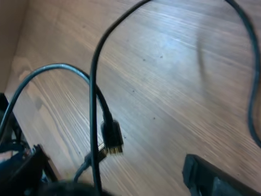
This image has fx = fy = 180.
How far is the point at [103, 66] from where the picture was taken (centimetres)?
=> 38.1
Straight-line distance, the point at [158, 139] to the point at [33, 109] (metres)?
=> 0.472
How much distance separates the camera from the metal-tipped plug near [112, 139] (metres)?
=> 0.145
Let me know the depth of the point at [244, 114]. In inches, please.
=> 9.0
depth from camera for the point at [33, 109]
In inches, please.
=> 22.8
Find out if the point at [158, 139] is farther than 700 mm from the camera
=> No
